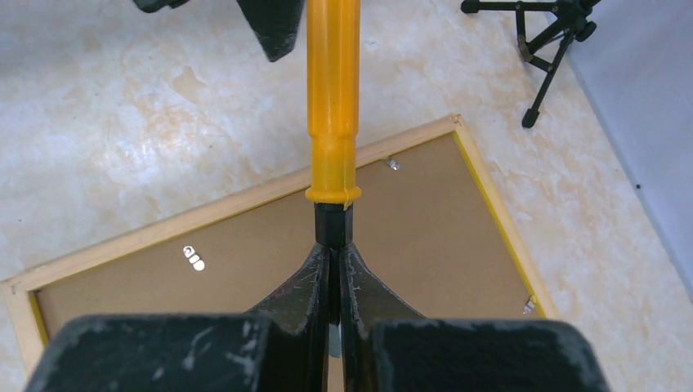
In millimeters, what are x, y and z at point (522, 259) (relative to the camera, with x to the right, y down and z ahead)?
(185, 64, 370)

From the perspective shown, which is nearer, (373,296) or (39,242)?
(373,296)

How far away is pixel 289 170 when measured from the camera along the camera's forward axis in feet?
1.155

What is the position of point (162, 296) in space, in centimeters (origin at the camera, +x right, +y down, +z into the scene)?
(-15.7, 8.3, 29.8)

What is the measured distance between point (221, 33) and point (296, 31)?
0.267m

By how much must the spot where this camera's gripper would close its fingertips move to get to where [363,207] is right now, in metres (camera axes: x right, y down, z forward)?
(0.020, -0.011, 0.202)

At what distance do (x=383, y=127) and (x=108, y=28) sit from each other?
0.963 ft

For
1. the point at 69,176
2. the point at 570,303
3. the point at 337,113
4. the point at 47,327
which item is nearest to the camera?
the point at 337,113

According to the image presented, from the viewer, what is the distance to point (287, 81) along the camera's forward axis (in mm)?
372

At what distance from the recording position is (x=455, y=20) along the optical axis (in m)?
0.437

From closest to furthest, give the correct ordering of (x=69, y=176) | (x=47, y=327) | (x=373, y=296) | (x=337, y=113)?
(x=373, y=296) → (x=337, y=113) → (x=47, y=327) → (x=69, y=176)

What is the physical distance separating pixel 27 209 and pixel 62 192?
29mm

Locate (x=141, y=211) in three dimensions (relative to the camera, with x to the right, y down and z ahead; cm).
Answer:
(-18.4, 1.1, 31.5)

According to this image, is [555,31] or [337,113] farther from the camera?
[555,31]

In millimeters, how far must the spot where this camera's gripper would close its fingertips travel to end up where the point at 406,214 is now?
219

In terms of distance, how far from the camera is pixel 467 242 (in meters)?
0.366

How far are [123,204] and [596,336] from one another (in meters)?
0.499

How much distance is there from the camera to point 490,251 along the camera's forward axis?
36.9 centimetres

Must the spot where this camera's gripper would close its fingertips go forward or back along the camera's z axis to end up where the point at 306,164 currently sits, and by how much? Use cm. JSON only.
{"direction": "forward", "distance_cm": 20.7}

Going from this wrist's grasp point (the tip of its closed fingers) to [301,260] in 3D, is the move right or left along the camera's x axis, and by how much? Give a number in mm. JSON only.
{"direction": "left", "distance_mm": 38}

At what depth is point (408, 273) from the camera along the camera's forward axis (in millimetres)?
346

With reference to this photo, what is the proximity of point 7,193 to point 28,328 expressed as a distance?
0.382ft

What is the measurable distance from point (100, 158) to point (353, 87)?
30.5 cm

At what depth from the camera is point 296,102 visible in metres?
0.369

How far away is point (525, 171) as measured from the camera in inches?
16.12

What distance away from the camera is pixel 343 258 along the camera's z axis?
11.7cm

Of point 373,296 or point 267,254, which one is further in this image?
point 267,254
